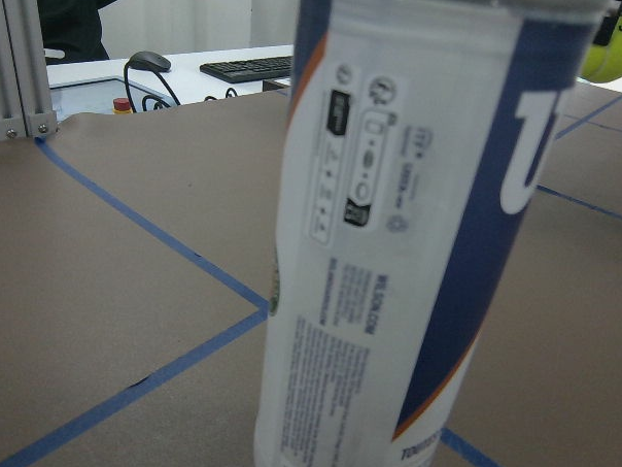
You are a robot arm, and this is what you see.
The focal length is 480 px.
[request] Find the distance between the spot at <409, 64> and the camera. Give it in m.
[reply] 0.098
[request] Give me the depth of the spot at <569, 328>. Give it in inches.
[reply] 13.7
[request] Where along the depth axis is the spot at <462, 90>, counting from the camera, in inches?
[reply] 3.9
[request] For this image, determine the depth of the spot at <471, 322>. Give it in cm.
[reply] 13.3
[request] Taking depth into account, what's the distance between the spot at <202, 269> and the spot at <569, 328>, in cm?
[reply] 27.4
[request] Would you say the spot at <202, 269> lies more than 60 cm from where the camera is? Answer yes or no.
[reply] no
